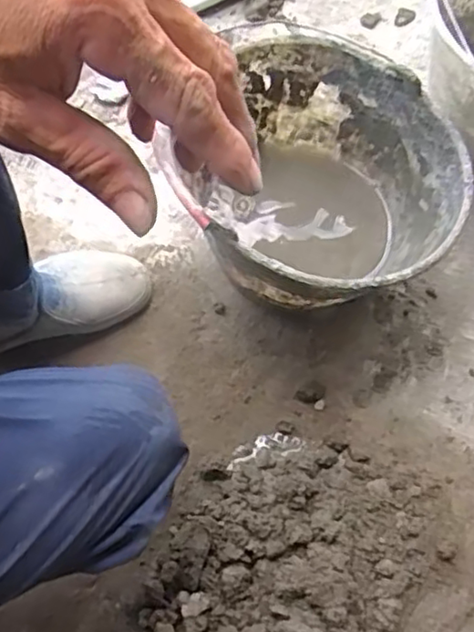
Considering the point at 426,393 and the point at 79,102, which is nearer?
the point at 426,393

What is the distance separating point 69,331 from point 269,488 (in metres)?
0.26

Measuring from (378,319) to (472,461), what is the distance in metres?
0.18

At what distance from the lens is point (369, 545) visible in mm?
594

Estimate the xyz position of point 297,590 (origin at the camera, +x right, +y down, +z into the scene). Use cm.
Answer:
(5.2, 24.1, 54.8)

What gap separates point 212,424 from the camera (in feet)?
2.19

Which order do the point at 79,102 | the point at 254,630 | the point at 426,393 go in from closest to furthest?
the point at 254,630, the point at 426,393, the point at 79,102

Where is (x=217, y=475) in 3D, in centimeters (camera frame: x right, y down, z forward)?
(-2.1, 16.4, 63.9)

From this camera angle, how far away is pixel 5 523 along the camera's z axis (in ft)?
1.28

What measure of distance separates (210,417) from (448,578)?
0.28 metres

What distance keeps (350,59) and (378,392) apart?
0.33m

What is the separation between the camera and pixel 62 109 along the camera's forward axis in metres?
0.23

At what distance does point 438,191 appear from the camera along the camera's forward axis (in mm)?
636

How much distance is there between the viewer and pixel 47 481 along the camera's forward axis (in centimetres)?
41.1

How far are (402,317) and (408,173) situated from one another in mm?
155

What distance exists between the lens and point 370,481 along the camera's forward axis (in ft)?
2.11

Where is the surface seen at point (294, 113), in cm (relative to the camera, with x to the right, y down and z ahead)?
(6.0, -21.3, 70.9)

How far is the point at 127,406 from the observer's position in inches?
18.13

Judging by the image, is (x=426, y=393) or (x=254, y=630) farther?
(x=426, y=393)

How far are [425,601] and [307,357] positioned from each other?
0.866 feet

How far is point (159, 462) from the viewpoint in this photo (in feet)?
1.53

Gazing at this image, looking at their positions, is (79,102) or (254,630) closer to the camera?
(254,630)

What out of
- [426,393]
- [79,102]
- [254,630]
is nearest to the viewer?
[254,630]
